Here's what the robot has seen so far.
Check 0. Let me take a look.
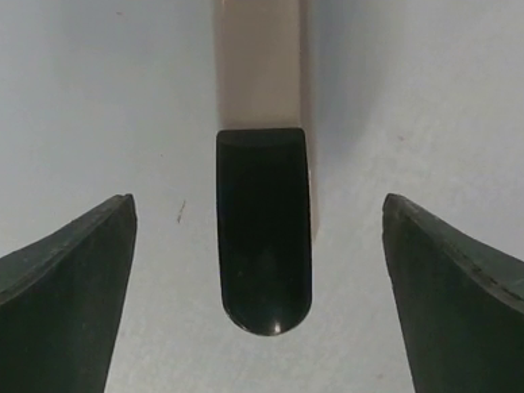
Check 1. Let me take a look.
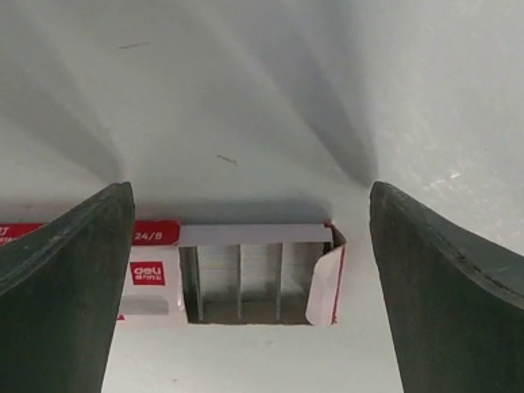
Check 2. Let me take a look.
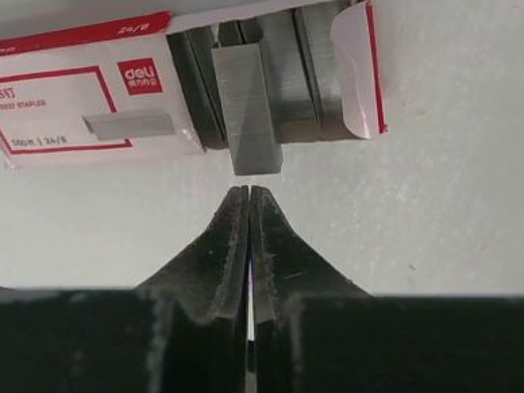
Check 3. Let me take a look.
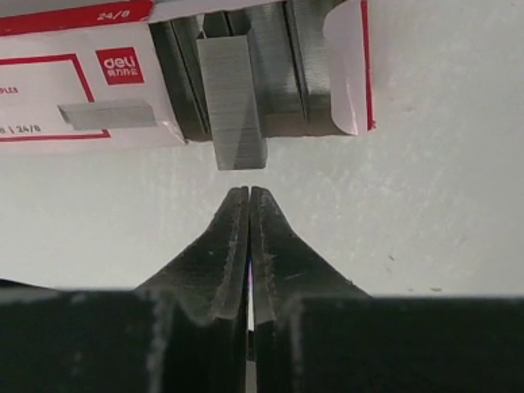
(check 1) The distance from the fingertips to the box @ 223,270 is 0.03 m.
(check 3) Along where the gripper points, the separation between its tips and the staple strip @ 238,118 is 0.01 m.
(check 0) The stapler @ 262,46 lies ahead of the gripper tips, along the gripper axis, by 0.04 m.
